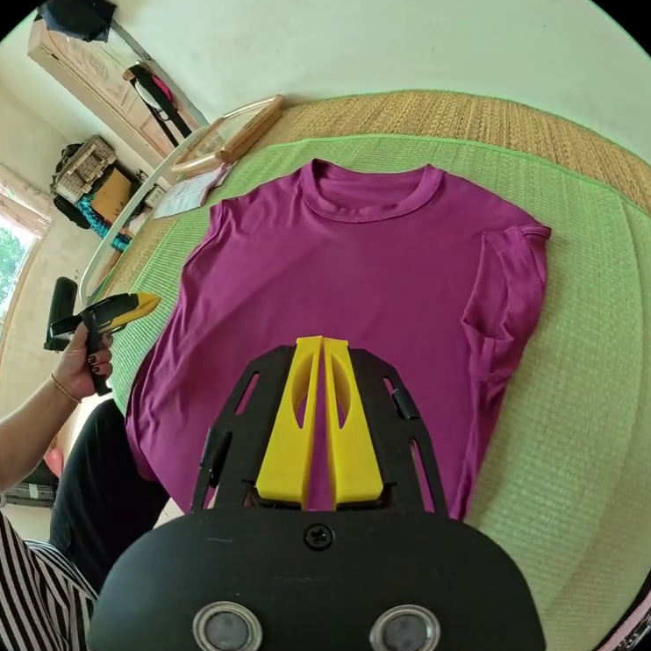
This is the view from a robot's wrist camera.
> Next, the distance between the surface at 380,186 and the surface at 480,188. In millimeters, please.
Looks like 129 mm.
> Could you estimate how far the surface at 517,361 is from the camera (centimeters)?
Roughly 17.3 cm.
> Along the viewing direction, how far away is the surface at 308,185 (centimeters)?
It's 35.0 cm away.
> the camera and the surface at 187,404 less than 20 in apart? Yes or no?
Yes
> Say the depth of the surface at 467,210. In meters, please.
That's 0.243 m.
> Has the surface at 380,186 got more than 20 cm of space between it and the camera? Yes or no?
Yes
